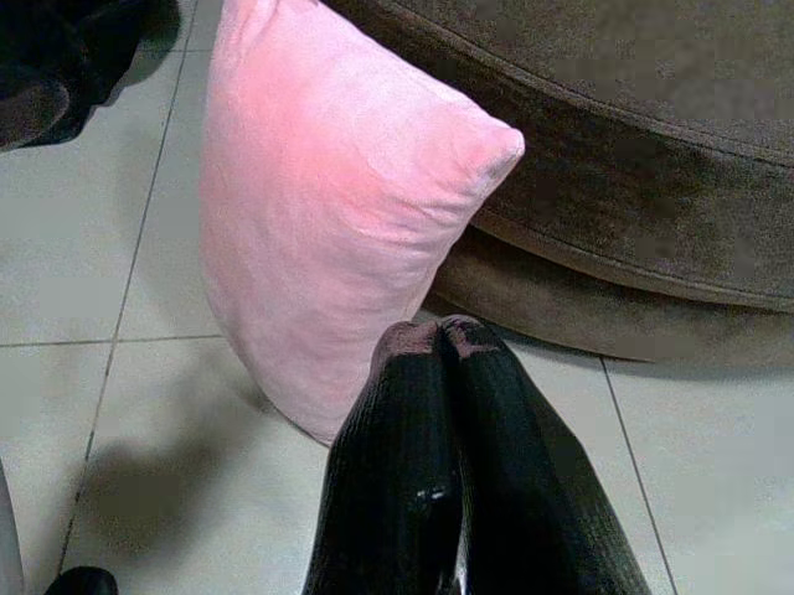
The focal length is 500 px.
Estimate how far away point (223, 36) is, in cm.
35.6
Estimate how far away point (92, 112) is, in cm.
80.9
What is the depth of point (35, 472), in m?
0.530
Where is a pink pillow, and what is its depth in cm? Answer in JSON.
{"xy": [351, 166], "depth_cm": 27.9}
